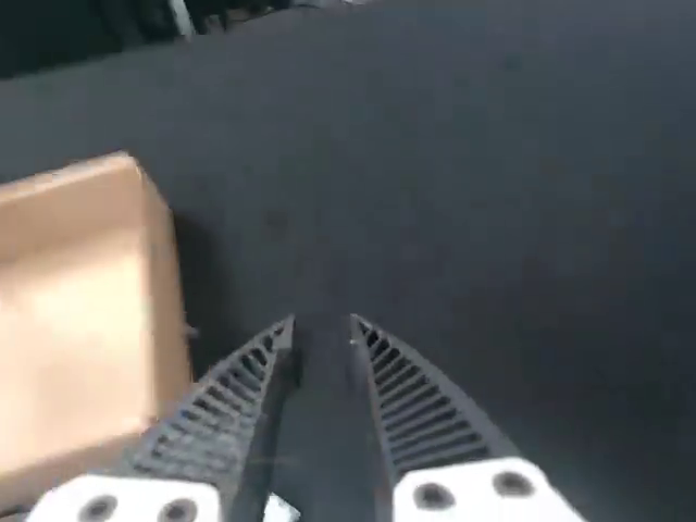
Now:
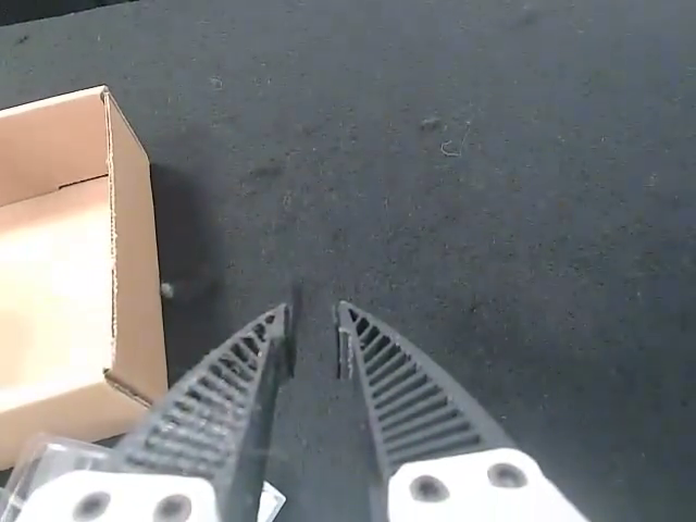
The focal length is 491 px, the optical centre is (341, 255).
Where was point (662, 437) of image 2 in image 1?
[594, 429]
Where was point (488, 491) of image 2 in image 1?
on the gripper
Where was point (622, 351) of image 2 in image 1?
[564, 357]
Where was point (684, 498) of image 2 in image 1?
[610, 479]
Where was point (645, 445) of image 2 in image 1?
[579, 435]
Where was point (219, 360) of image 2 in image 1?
on the gripper
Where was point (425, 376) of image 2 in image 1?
on the gripper
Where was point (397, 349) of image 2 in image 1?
on the gripper
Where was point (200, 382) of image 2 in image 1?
on the gripper
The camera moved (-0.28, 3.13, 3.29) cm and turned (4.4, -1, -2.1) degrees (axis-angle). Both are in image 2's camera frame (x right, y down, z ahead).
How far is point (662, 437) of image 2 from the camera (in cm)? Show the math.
In image 1: (594, 429)
Lens distortion: small
Without the rotation = (594, 429) rotated by (-4.4, 1, 2.1) degrees = (606, 484)
Parallax in x = 606 − 662 = -56 px
Pixels from centre = 606 − 341 = 265 px
Depth = (focal length × move right − pixels from centre × move ahead) / parallax = (491 × (-0.28) − 265 × 3.29) / (-56) = (-137.48 − 871.85) / (-56) = -1009.33 / (-56) = 18.0 cm
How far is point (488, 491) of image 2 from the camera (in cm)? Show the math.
In image 1: it moves with the camera, so can't triangulate
Depth ≈ 7.6 cm
